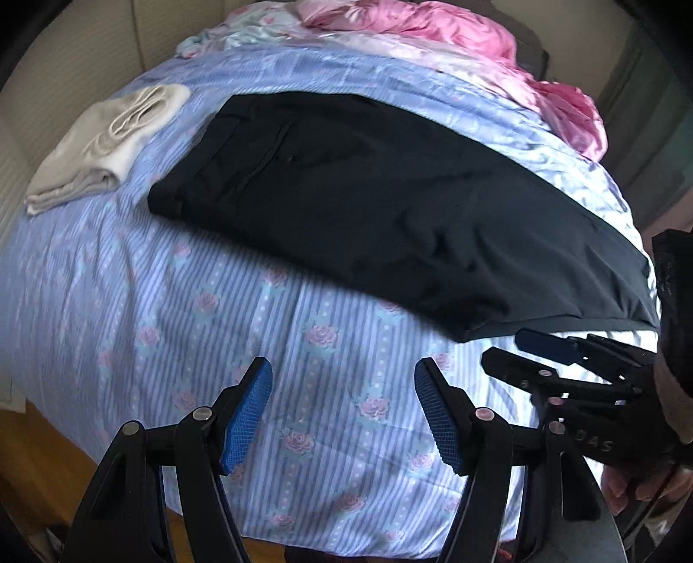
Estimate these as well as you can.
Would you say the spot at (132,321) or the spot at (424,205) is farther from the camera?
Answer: Looks like the spot at (424,205).
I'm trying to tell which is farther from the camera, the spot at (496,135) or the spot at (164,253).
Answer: The spot at (496,135) lies farther out.
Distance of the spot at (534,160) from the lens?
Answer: Maybe 37.2 centimeters.
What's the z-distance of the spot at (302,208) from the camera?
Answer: Looks like 21.8 centimeters.
